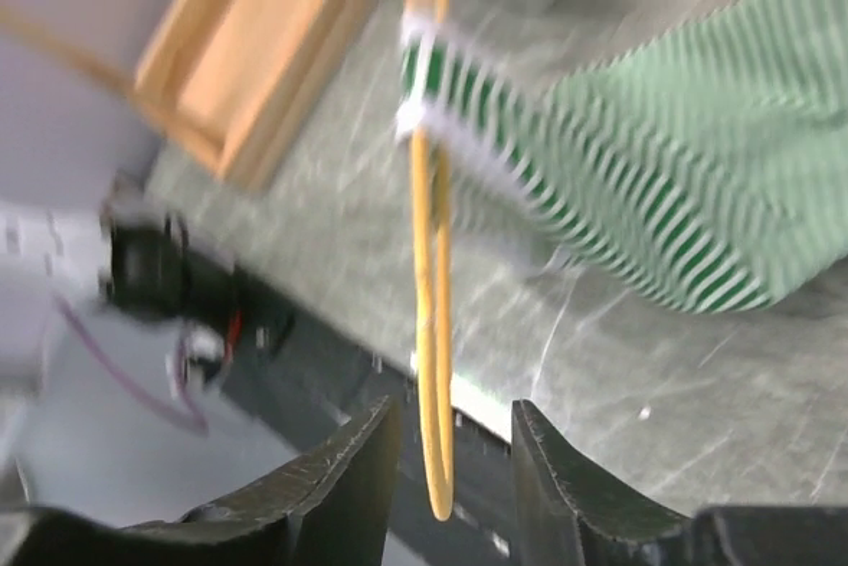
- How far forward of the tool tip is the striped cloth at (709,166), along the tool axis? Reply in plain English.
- Along where the gripper points, the separation between its tips and the striped cloth is 239 mm.
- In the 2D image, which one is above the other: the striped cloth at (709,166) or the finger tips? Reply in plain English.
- In the 2D image, the striped cloth at (709,166) is above the finger tips.
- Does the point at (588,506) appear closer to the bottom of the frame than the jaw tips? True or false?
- True.
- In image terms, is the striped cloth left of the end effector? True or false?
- False.
